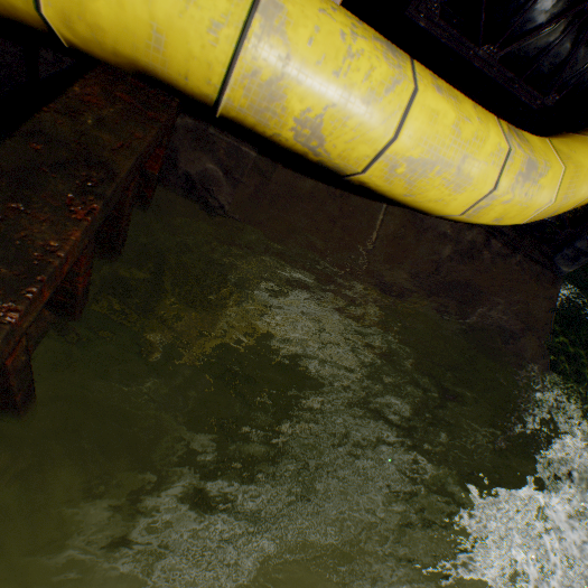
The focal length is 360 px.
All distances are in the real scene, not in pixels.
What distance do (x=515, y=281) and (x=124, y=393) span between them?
2.42 metres

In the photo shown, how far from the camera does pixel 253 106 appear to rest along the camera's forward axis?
100cm

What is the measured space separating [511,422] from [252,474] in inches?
60.0

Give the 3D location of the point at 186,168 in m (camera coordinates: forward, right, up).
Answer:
(1.52, -0.47, 0.55)

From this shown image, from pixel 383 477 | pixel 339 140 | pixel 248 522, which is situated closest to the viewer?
pixel 339 140

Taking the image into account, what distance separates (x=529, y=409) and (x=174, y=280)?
2.14m

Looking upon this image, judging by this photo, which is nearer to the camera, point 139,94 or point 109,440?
point 139,94

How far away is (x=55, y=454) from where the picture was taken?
1.10m

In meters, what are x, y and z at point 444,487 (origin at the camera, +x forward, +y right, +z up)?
(2.07, 0.81, -1.06)

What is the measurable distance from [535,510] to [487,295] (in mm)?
9716

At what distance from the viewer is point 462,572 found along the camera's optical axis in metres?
1.88

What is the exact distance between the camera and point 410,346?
6.46 feet

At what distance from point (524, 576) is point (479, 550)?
304 inches

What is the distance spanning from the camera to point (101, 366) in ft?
4.24

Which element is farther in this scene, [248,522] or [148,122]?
[248,522]

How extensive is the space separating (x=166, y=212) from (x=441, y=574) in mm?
2109

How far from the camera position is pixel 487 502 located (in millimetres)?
8434

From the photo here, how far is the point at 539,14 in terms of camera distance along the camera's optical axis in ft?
8.16

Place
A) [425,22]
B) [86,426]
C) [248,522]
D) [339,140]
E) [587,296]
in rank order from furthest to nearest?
[587,296], [425,22], [248,522], [86,426], [339,140]

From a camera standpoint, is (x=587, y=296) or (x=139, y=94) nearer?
(x=139, y=94)

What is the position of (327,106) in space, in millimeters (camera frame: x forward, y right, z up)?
(1004, 92, 531)

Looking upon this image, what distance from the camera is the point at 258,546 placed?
1.27 m

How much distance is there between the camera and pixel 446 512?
1.99 m
